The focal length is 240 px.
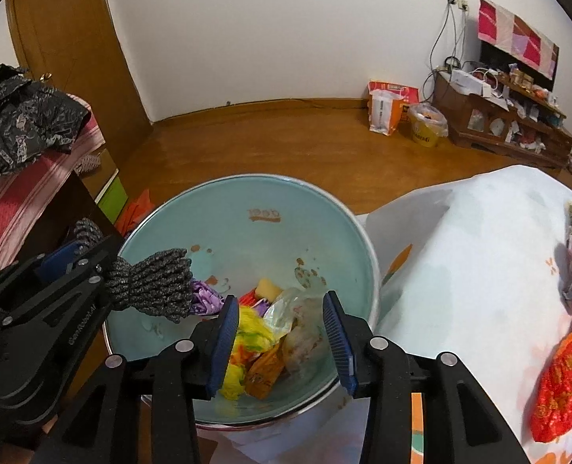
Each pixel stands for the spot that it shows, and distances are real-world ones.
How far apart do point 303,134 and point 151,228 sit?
1410 millimetres

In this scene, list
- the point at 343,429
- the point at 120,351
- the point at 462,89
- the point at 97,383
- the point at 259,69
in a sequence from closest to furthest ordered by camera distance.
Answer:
the point at 97,383 → the point at 343,429 → the point at 120,351 → the point at 462,89 → the point at 259,69

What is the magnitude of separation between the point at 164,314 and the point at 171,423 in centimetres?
11.0

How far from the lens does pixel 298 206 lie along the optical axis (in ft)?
0.788

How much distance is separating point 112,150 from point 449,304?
78.15 inches

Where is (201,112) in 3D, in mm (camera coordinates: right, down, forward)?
(-707, -1020, 1809)

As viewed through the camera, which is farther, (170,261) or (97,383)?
(170,261)

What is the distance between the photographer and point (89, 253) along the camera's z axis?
0.118 m

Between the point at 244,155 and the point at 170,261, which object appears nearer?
the point at 170,261

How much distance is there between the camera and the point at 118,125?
1430 mm

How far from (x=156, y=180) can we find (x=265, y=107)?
3.327 feet

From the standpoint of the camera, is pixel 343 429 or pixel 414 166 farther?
pixel 414 166

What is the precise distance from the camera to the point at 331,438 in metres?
0.097

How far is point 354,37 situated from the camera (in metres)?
1.229

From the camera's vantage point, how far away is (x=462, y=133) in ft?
3.867

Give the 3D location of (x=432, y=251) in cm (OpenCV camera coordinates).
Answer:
(10.4, 1.3, 15.1)

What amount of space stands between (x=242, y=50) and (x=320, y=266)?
1.792 meters

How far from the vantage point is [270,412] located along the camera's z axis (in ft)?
0.358

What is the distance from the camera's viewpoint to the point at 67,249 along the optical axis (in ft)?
0.413

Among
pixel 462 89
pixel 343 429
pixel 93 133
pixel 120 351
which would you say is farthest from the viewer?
pixel 462 89

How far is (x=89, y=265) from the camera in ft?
0.339

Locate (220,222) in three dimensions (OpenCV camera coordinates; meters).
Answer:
(-0.075, -0.011, 0.274)

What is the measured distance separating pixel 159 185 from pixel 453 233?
4.879 ft
